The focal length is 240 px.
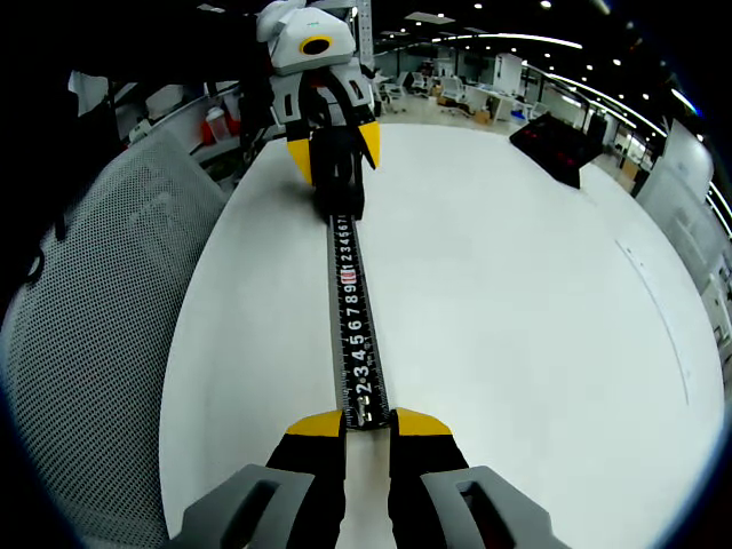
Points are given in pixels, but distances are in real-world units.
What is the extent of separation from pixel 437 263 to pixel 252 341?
156 mm

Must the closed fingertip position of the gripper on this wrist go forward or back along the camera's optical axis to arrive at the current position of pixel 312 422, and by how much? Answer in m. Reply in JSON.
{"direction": "back", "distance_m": 0.041}

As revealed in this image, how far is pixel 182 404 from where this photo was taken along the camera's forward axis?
122 millimetres

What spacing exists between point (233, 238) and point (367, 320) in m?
0.177

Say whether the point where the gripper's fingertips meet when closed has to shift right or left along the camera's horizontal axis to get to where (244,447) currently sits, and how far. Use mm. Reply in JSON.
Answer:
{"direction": "left", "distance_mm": 80}

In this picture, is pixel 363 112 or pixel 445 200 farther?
pixel 445 200

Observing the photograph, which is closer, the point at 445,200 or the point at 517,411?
the point at 517,411

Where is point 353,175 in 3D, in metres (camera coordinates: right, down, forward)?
(-0.014, -0.108, 0.209)

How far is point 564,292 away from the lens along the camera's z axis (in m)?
0.173

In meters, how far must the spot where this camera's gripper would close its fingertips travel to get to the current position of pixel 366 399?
0.008

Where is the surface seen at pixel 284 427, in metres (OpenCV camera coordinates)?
(-0.050, 0.081, 0.121)

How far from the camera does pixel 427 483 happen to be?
0.049 metres

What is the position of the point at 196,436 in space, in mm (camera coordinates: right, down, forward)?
(-116, 98, 110)

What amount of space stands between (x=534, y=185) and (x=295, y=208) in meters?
0.354

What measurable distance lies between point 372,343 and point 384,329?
0.018 metres

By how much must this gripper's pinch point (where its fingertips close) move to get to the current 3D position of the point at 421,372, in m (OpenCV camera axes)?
(0.029, -0.012, 0.016)

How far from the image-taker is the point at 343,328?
0.150m

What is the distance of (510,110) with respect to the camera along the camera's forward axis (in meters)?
2.671

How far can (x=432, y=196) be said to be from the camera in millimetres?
255

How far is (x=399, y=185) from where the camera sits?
0.268 m

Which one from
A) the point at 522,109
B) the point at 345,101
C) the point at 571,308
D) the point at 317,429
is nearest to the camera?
the point at 317,429

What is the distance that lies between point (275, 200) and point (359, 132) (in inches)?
5.16

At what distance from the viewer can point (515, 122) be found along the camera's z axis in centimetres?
287.0

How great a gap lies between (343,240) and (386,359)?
106mm

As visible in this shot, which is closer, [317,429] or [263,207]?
[317,429]

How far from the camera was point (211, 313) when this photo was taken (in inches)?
6.66

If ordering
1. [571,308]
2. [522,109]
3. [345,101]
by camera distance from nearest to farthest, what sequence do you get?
[571,308]
[345,101]
[522,109]
